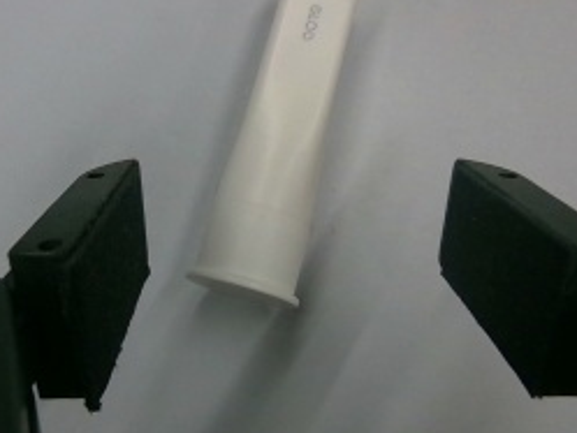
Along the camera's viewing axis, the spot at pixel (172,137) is 13.8 cm out.
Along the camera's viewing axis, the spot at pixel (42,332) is 7.0 cm out.
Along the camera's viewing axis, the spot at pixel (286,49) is 12.2 cm out.
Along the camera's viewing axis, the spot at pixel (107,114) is 13.9 cm out.
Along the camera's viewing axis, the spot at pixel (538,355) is 7.9 cm out.
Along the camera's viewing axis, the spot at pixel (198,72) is 14.3 cm out.
